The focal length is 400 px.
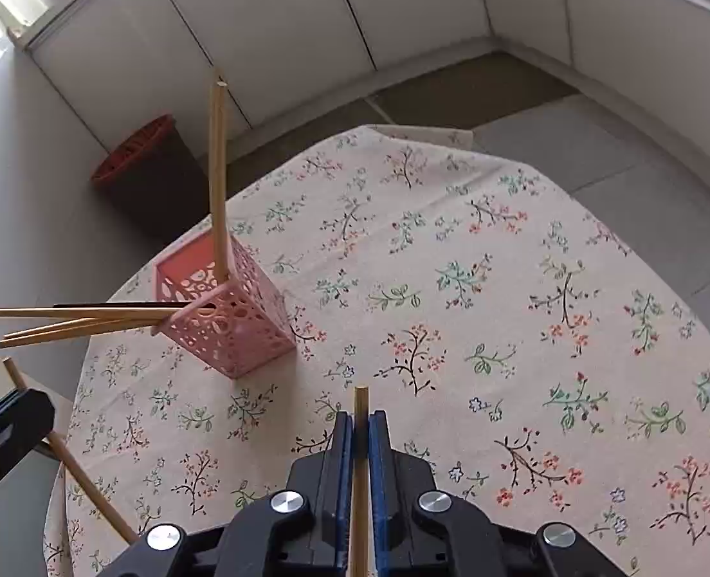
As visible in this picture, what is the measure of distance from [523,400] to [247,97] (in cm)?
108.5

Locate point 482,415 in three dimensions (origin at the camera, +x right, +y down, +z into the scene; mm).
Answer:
(82, 81, 237)

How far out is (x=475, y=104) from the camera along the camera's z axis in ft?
3.054

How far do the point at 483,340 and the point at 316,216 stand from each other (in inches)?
8.72

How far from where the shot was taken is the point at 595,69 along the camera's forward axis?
0.687m

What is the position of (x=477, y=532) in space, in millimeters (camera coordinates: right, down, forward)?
(25, 49, 67)

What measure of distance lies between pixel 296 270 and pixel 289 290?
0.022 meters

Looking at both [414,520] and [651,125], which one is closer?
[414,520]

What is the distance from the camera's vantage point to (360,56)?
3.333 ft

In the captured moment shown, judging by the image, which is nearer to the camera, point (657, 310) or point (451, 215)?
point (657, 310)

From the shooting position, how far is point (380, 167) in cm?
41.8

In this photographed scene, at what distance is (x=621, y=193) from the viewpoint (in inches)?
24.15

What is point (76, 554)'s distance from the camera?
0.264 meters

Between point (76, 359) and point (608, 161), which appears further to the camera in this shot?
point (608, 161)

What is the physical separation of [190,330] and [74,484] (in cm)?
27.5

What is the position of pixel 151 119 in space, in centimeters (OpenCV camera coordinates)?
(-57.9, -49.7, 96.0)

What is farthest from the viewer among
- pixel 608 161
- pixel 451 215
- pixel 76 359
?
pixel 608 161

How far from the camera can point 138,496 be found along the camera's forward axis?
0.945 feet

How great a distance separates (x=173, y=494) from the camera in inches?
10.93

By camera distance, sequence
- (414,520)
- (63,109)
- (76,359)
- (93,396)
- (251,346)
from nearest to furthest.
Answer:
(414,520) < (251,346) < (93,396) < (76,359) < (63,109)

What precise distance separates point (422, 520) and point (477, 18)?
1321mm

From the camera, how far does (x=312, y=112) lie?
1.121m

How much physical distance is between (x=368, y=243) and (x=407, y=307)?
0.085m
